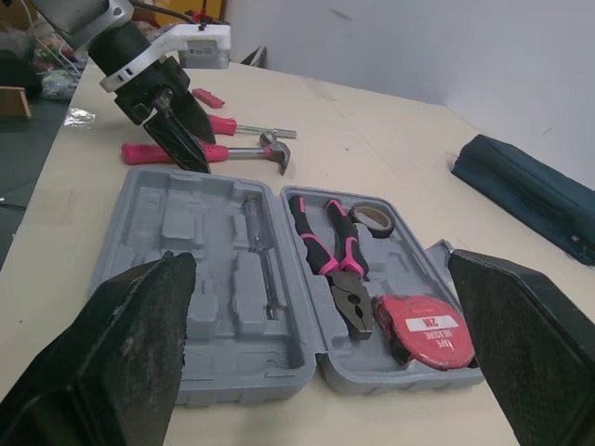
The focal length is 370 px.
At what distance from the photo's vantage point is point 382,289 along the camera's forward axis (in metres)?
0.282

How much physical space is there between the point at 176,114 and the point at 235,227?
0.150 metres

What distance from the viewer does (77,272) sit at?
0.755ft

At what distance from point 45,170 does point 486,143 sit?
558 mm

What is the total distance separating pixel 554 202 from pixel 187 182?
0.465 meters

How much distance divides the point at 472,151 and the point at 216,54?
16.77 inches

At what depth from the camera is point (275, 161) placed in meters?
0.434

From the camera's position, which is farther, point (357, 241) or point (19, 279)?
point (357, 241)

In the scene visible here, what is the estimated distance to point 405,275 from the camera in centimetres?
30.5

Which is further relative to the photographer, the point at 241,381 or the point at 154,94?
the point at 154,94

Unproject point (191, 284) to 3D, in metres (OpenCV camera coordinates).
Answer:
(-0.030, 0.016, 0.100)

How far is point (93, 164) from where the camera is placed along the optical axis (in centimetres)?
32.4

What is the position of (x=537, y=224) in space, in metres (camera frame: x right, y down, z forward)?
(0.323, -0.002, 0.498)

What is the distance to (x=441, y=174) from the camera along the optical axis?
56.7 centimetres

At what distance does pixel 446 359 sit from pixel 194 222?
0.637ft

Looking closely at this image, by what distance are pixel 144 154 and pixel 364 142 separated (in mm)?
346

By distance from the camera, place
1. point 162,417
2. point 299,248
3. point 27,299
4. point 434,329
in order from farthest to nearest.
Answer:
point 299,248 > point 434,329 > point 27,299 > point 162,417

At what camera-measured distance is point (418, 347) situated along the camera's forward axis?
9.17 inches

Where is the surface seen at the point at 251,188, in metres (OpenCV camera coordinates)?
(-0.044, -0.033, 0.327)

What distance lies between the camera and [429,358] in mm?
229

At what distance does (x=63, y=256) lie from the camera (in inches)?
9.34

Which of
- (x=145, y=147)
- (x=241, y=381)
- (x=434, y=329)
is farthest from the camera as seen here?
(x=145, y=147)

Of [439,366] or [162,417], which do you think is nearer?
[162,417]
